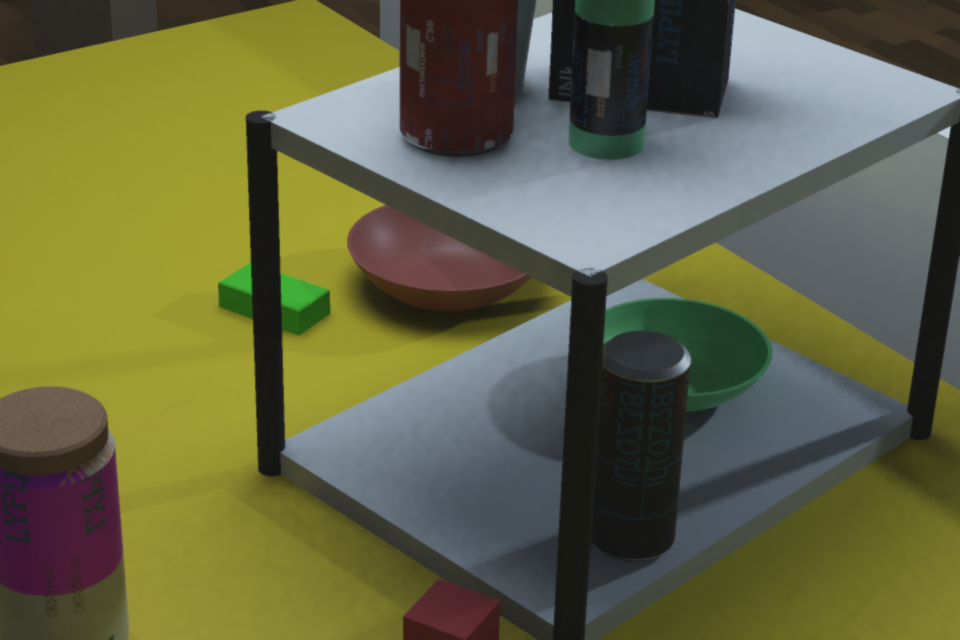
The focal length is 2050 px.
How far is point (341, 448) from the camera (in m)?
1.325
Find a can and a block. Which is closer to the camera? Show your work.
Can: pixel (639, 445), depth ≈ 118.0 cm
Block: pixel (295, 299), depth ≈ 148.1 cm
Comparison: 118.0 < 148.1
Closer to the camera: can
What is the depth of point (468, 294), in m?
1.468
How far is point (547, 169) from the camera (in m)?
1.156
